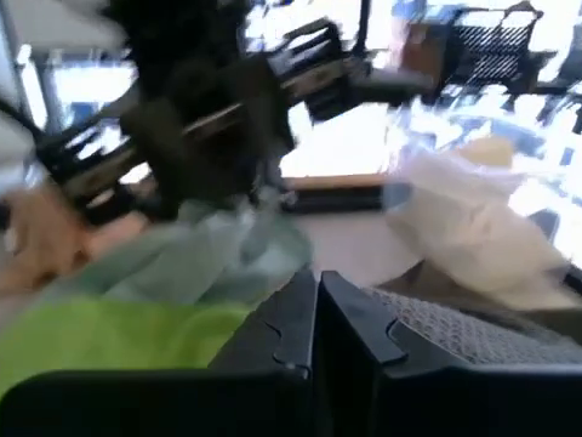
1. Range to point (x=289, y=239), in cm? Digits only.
51.3
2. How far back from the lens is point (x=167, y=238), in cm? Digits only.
40.0
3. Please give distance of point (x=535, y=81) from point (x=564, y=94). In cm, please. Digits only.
34.6
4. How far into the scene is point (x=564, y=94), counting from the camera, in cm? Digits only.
265.9
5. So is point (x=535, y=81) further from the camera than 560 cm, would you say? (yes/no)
no
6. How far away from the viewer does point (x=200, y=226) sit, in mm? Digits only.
404
